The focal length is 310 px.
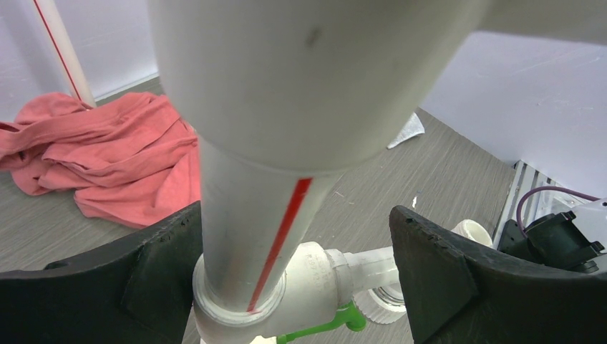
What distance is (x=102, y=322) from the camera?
70 mm

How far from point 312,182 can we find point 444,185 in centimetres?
63.1

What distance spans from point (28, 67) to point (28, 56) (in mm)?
16

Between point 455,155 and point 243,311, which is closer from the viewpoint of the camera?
point 243,311

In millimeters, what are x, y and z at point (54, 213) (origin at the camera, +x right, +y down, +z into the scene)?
(-341, 54, 418)

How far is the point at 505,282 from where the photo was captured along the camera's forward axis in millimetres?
64

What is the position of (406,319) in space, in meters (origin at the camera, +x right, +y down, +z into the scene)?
(0.147, 0.210, 0.441)

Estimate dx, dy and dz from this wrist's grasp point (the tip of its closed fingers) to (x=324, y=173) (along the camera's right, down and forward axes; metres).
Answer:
(0.006, -0.018, -0.094)

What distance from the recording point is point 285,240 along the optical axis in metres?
0.081

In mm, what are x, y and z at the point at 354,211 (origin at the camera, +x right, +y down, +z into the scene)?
(88, 64, 536)

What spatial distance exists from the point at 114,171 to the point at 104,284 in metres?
0.411

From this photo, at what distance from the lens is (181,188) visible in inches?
17.48

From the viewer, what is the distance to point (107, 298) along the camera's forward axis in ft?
0.235

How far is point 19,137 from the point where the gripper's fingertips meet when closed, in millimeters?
422

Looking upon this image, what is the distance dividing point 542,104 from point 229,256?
771mm

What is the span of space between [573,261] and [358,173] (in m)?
0.338

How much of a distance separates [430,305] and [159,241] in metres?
0.091

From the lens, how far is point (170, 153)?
46.0 centimetres

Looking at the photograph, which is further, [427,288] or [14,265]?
[14,265]

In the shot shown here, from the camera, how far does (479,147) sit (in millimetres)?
726

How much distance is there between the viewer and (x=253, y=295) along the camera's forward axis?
115 mm

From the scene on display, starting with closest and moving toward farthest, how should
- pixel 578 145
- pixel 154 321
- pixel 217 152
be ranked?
pixel 217 152
pixel 154 321
pixel 578 145

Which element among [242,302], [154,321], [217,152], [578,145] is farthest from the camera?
[578,145]

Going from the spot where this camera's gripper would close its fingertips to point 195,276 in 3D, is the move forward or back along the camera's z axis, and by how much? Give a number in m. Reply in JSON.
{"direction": "back", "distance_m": 0.025}

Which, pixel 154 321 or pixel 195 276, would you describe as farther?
pixel 195 276

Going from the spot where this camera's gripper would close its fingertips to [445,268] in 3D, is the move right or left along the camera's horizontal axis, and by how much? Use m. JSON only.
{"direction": "right", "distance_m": 0.044}

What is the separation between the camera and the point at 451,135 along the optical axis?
0.731 metres
